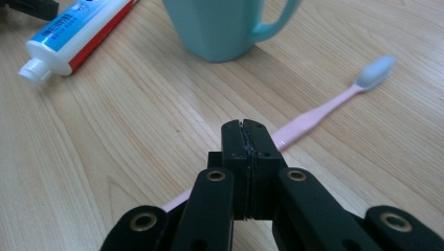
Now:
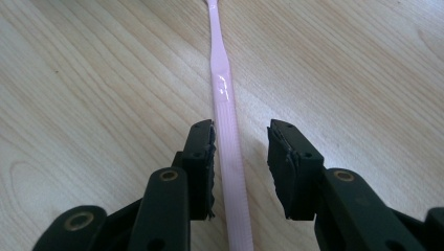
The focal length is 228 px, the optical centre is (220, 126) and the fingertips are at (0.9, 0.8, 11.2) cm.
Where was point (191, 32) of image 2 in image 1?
[305, 105]
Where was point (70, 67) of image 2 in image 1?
[191, 127]
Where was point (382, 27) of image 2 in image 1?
out of view
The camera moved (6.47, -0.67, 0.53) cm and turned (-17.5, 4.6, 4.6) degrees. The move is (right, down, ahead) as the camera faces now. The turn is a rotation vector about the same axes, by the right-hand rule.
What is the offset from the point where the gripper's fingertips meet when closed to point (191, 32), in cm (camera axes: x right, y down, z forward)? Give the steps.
Same point in image 1: (305, 105)
Lens distortion: small
Without the rotation = (305, 105) rotated by (17.5, -4.6, -4.6) degrees = (286, 25)
Shift in x = 286 - 191 = 95 px
Pixels from centre = 286 - 220 = 66 px
Depth = (focal length × move right - pixels from centre × move ahead) / shift = (228 × 6.47 - 66 × 0.53) / 95 = (1475.16 - 34.98) / 95 = 1440.18 / 95 = 15.2 cm
Right of the camera = (x - centre x) × depth / focal length = (191 - 220) × 15.2 / 228 = -1.9 cm
Down from the camera = (y - centre y) × depth / focal length = (32 - 126) × 15.2 / 228 = -6.3 cm
From the fingertips = (right, down, depth) - fingertips = (-1.9, -6.3, 15.2) - (0.9, 0.8, 11.2) = (-2.8, -7.1, 4.0) cm
Between the fingers? no
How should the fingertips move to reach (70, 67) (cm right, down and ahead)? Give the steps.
Same point in image 1: (191, 127)
Lens distortion: small
Without the rotation = (191, 127) rotated by (17.5, -4.6, -4.6) degrees = (168, 58)
Shift in x = 168 - 70 = 98 px
Pixels from centre = 168 - 220 = -52 px
Depth = (focal length × move right - pixels from centre × move ahead) / shift = (228 × 6.47 - (-52) × 0.53) / 98 = (1475.16 - (-27.56)) / 98 = 1502.72 / 98 = 15.3 cm
Right of the camera ≈ -10.2 cm
Down from the camera ≈ -4.0 cm
From the fingertips = (right, down, depth) - fingertips = (-10.2, -4.0, 15.3) - (0.9, 0.8, 11.2) = (-11.1, -4.8, 4.1) cm
Between the fingers? no
